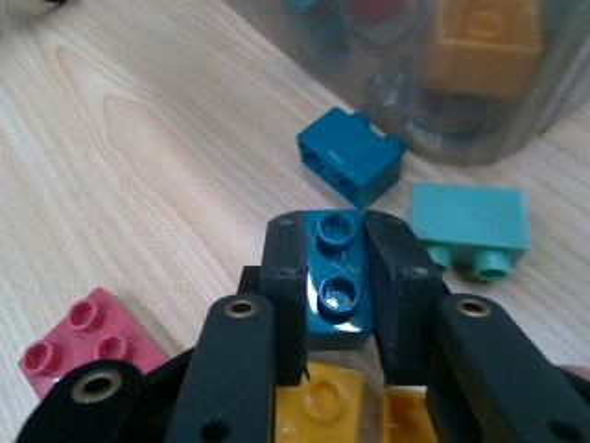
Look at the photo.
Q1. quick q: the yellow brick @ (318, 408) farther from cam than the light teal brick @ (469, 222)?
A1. no

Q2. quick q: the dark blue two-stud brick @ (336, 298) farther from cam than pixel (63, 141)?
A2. no

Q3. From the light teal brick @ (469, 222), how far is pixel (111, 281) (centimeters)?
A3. Close to 11.7 centimeters.

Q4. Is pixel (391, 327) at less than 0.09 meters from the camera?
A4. yes

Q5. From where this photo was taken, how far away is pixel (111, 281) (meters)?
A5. It's about 0.139 meters away.

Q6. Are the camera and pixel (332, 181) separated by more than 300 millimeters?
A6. no

